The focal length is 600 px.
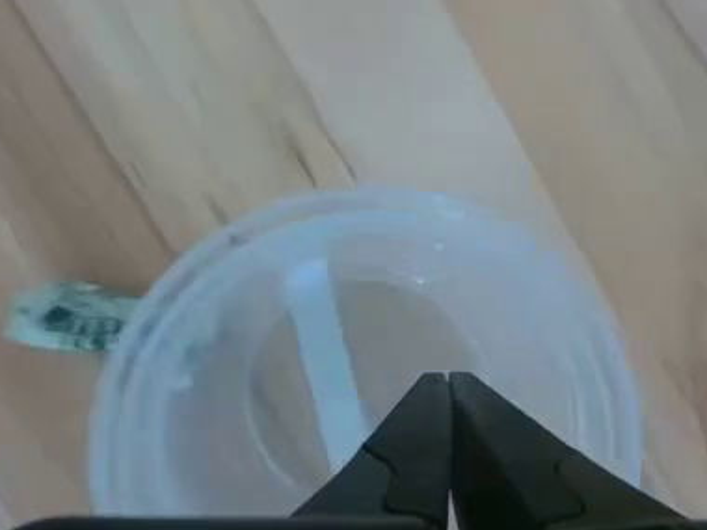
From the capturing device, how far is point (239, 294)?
0.544 feet

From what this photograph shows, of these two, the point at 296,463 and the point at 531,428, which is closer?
the point at 531,428

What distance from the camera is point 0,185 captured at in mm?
167

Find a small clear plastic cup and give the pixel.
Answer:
(259,328)

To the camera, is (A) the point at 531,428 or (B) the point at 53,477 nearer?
(A) the point at 531,428

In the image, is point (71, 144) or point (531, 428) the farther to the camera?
point (71, 144)

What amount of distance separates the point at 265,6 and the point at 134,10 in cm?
3.4

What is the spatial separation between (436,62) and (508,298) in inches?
2.65

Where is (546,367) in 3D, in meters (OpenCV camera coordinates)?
(0.055, 0.029, 0.166)

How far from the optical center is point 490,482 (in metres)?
0.07

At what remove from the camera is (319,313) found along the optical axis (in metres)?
0.17

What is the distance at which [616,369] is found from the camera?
0.545 ft

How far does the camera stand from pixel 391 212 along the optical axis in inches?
6.46

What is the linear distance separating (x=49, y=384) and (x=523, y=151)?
0.476ft

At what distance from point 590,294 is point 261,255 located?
0.303 feet

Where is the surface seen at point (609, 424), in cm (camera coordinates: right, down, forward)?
(7.4, 4.6, 16.7)

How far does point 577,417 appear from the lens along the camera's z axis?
16.7 centimetres

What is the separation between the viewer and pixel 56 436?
6.64 inches
